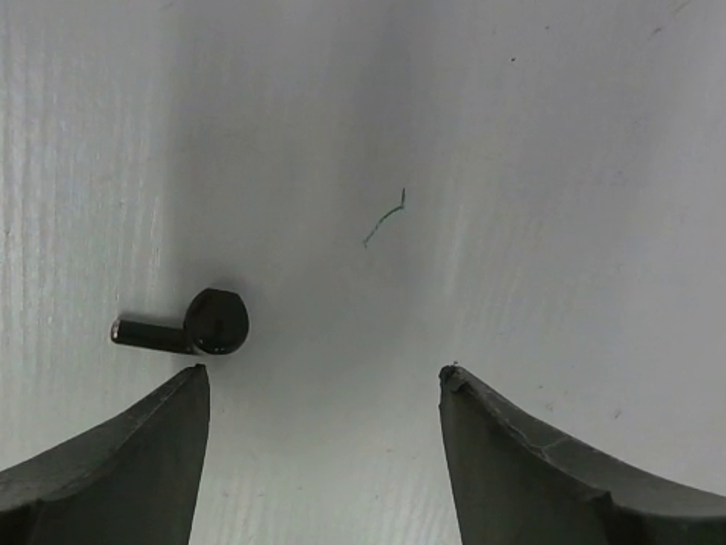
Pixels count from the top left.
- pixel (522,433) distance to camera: 100 mm.
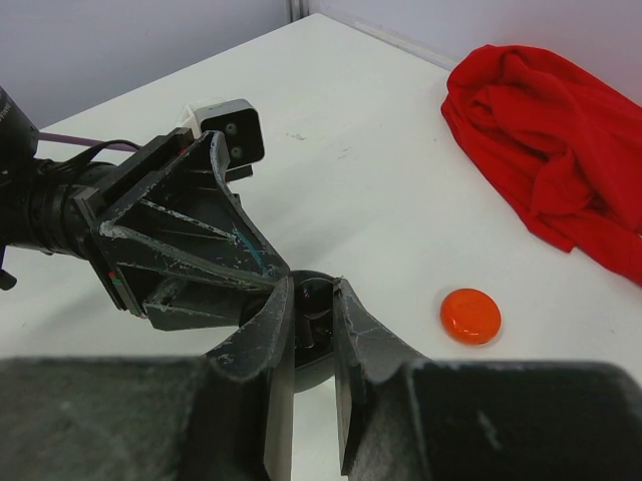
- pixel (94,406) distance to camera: 31 mm.
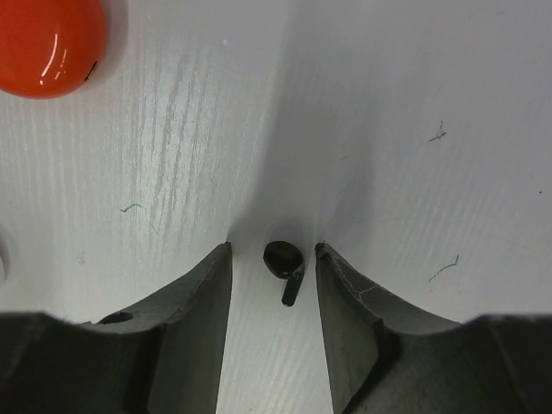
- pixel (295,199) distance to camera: 142 mm.
